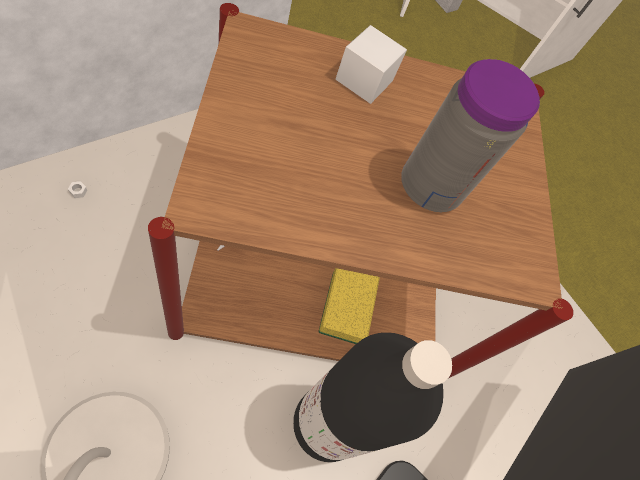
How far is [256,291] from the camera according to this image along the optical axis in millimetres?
658

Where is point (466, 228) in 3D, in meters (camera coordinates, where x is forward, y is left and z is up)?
(0.443, -0.129, 0.010)

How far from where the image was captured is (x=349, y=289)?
65.4cm

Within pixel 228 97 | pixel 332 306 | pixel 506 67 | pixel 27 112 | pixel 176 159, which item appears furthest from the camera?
pixel 27 112

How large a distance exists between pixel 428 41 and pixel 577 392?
1.76 metres

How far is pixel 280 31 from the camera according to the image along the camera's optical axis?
0.51 meters

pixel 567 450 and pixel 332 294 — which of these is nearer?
pixel 567 450

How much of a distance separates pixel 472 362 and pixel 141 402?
1.218 feet

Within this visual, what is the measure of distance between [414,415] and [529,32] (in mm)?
2233

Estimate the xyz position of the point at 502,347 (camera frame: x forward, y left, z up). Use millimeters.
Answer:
(501, -182, -107)

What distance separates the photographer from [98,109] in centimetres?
107.9

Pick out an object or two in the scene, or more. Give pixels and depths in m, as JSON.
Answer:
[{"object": "sponge", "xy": [349, 306], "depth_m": 0.643}, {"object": "bottle", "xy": [373, 398], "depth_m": 0.374}]

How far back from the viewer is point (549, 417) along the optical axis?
0.55 m

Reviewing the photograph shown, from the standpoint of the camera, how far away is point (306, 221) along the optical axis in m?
0.41

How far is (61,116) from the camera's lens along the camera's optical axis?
1.04 metres

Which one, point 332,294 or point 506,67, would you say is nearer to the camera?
point 506,67

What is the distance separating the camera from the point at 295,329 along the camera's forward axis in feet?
2.12

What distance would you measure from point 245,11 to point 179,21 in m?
0.15
